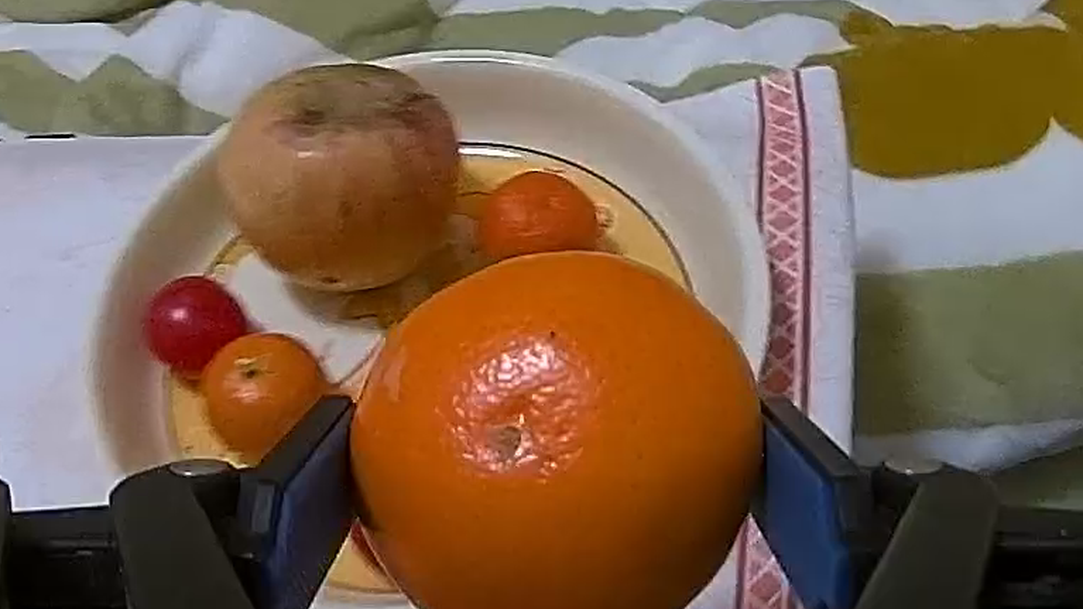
(1) Would you say the large yellowish fruit located at (339, 168) is narrower than 6 inches? (Y/N)
Solution: Y
(2) Which way must the bowl located at (520, 110) move to reach the large yellowish fruit located at (339, 168), left or right?
Solution: left
